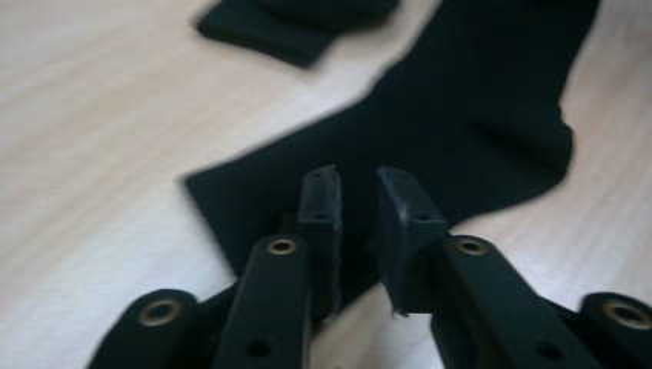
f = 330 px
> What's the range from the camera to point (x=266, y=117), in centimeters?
15.5 cm, roughly.
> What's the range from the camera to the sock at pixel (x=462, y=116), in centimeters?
15.2 cm, roughly.
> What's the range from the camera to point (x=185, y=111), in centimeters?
15.6 cm, roughly.
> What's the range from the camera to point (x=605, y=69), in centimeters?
17.5 cm, roughly.
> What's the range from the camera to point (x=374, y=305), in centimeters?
11.4 cm, roughly.
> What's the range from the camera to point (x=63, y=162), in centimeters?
14.3 cm, roughly.
